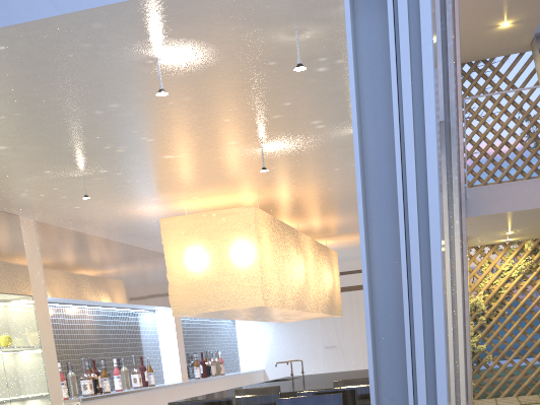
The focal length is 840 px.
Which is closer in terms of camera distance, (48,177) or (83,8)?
(83,8)

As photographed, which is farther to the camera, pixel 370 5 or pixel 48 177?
pixel 48 177

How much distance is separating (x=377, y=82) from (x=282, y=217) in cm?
296

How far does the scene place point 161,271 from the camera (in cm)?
569

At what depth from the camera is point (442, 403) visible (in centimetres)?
173

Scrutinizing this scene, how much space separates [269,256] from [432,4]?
236cm

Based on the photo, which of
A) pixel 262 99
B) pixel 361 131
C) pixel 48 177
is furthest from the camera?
pixel 48 177

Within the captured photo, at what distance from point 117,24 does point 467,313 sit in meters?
3.71

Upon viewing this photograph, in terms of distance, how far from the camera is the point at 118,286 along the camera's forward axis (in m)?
4.97

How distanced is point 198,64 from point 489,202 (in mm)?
3535

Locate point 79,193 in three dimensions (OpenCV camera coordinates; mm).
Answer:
(-760, -27, 3714)

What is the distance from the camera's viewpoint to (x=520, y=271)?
7339 mm

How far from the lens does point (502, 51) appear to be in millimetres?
7397

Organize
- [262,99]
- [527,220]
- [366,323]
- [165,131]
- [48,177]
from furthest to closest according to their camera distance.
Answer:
1. [527,220]
2. [48,177]
3. [165,131]
4. [262,99]
5. [366,323]

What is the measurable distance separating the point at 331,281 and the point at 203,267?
1923 millimetres

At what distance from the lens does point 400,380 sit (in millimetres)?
1821

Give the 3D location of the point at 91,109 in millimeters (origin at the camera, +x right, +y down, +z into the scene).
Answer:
(-487, -227, 2645)

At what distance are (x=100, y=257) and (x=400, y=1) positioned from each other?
3242 mm

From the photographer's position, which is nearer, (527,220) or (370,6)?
(370,6)

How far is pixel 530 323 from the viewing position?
7218 millimetres

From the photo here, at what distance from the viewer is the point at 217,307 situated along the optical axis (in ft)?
13.0

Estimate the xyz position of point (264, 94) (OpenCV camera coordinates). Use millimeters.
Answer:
(-14, -267, 2684)

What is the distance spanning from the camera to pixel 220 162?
345cm
